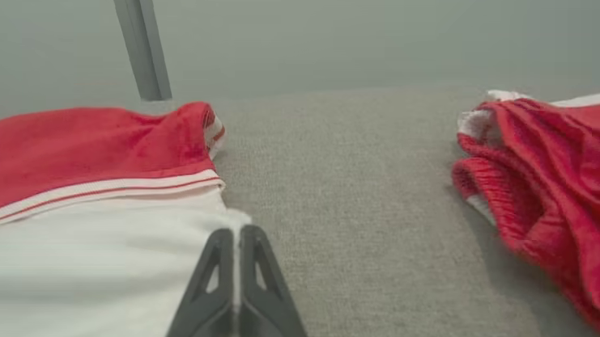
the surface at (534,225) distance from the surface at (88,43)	647 millimetres
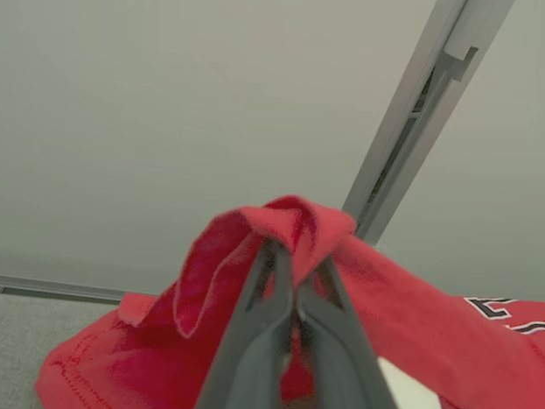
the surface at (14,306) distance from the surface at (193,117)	237 millimetres
